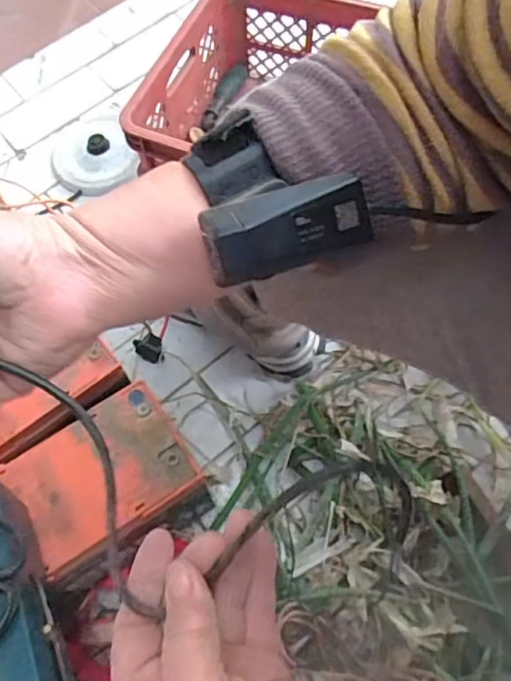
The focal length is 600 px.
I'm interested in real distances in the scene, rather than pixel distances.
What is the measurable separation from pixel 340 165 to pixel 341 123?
1.9 centimetres

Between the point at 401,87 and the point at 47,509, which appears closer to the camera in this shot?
the point at 401,87

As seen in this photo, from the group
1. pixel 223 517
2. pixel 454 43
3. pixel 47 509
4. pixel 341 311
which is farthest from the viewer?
pixel 223 517

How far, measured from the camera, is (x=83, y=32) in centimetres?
101.6

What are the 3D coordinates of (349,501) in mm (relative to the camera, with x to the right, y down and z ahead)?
(105, 181, 716)

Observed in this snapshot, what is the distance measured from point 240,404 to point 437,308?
17.06 inches

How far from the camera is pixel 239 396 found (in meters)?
0.77

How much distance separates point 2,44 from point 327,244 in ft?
3.53

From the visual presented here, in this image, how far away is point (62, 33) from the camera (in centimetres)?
104.4

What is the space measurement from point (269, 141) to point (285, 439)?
1.712 ft

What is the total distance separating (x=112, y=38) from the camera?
40.13 inches

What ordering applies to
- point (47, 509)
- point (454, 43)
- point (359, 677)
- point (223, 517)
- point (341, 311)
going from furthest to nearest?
point (223, 517) > point (359, 677) > point (47, 509) > point (341, 311) > point (454, 43)

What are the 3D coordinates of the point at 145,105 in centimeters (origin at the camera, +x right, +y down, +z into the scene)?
(-14.4, -31.0, 75.1)

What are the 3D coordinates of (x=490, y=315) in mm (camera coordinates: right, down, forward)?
(134, -16, 359)

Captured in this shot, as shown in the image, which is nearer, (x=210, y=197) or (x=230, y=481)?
(x=210, y=197)

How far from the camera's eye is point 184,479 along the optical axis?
0.57 m

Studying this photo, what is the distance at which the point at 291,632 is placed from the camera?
0.67 metres

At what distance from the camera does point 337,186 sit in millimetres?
245

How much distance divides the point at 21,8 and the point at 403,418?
1.02 metres

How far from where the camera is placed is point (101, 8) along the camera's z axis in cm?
106.2

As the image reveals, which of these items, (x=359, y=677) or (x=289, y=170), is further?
(x=359, y=677)

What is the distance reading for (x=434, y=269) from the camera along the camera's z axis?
0.35 metres
